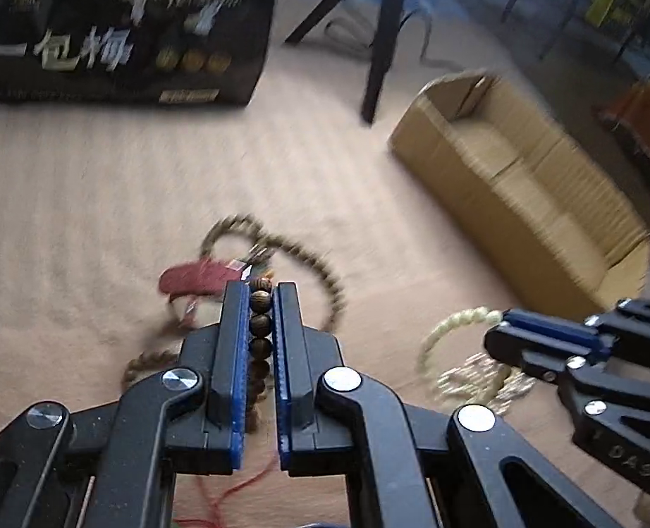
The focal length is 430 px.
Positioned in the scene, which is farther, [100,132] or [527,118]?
[527,118]

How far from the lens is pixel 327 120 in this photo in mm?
370

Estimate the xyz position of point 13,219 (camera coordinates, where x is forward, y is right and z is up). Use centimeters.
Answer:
(21.9, -19.3, 2.0)

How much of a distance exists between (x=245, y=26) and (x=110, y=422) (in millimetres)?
295

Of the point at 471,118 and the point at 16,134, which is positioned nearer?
the point at 16,134

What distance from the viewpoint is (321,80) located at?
15.82 inches

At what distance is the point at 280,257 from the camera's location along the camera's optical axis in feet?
0.924

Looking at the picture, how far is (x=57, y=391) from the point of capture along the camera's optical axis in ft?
0.620

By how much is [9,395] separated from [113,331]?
0.071 metres

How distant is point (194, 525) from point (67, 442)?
0.541 ft

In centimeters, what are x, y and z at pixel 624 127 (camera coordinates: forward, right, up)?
(140.3, 125.5, 47.0)

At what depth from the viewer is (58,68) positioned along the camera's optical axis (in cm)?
24.8

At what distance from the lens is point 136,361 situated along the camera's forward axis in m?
0.213

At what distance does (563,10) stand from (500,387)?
1.927 m

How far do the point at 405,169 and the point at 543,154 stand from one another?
0.179 m

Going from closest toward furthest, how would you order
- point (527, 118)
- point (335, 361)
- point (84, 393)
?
1. point (335, 361)
2. point (84, 393)
3. point (527, 118)

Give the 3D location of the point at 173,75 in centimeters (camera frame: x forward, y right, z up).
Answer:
(28.9, -11.2, 14.1)

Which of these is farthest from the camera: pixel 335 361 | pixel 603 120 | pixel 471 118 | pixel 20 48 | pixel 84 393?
pixel 603 120

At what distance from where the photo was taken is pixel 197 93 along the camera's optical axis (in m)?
0.309

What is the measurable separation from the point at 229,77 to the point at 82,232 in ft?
0.539

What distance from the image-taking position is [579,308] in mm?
290

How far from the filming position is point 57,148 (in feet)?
0.839

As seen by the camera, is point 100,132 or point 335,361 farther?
point 100,132
